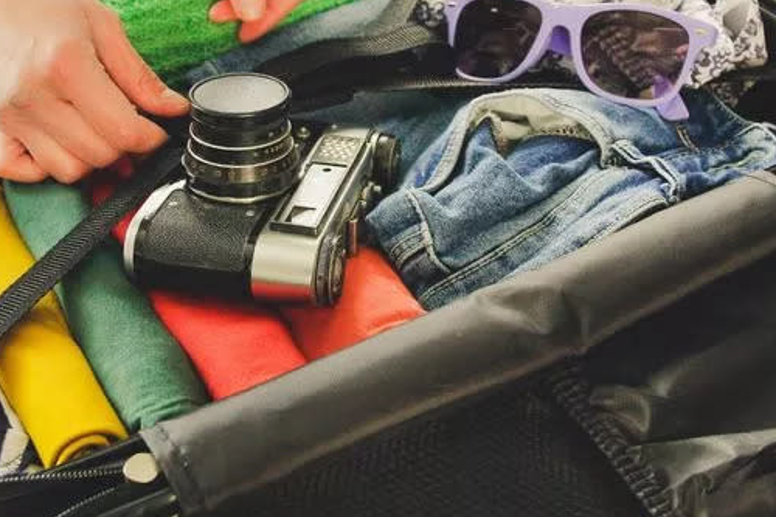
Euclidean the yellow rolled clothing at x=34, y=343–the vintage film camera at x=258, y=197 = 12.9 cm
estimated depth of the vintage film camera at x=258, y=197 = 89.2 cm
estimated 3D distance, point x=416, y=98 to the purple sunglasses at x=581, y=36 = 9.8 cm
